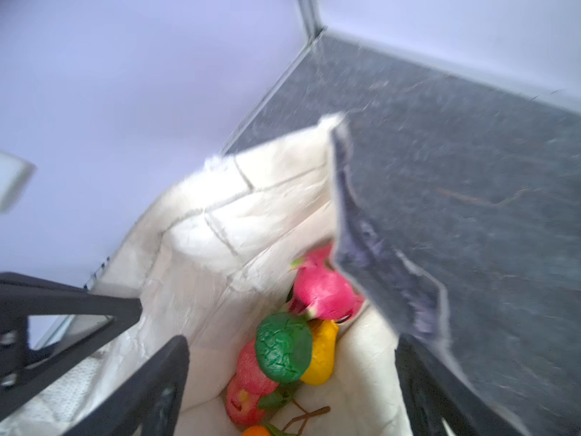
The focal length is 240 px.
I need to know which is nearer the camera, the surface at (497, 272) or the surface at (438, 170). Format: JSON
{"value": "surface at (497, 272)"}
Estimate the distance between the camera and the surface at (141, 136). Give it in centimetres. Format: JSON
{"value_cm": 47.6}
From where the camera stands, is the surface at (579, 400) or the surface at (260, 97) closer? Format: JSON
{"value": "surface at (579, 400)"}
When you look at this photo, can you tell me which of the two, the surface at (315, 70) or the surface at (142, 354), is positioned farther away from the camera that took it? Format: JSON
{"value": "surface at (315, 70)"}
